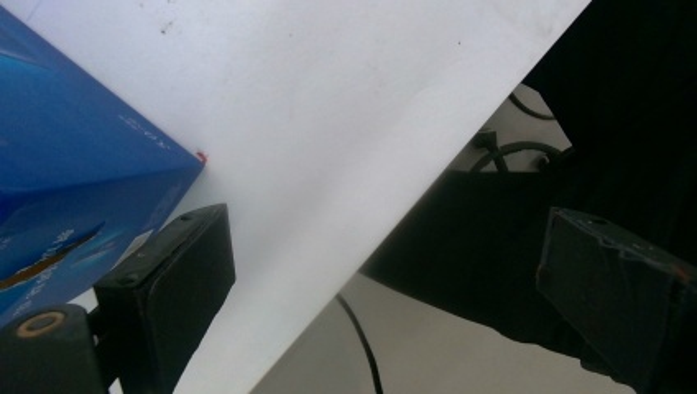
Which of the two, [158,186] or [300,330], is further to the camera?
[300,330]

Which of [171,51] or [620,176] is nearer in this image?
[171,51]

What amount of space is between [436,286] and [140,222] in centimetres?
29.8

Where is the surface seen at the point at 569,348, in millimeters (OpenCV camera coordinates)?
(229, 158, 368)

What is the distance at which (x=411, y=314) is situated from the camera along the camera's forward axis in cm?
96.7

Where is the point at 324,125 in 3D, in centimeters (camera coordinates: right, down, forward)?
(-1.8, -5.4, 26.7)

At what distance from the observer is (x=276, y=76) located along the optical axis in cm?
26.1

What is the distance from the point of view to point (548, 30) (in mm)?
262

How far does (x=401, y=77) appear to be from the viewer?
0.865 feet

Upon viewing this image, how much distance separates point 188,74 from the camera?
0.259 metres

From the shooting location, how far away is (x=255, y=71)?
26.0 centimetres

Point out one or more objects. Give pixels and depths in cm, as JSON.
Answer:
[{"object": "carton", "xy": [74, 189], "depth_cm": 13.8}]

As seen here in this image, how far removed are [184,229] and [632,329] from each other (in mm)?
97

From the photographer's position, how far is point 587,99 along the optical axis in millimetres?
423

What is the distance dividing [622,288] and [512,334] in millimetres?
365

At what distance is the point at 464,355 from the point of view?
3.256ft

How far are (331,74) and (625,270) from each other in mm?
228

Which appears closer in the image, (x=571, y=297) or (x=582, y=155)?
(x=571, y=297)
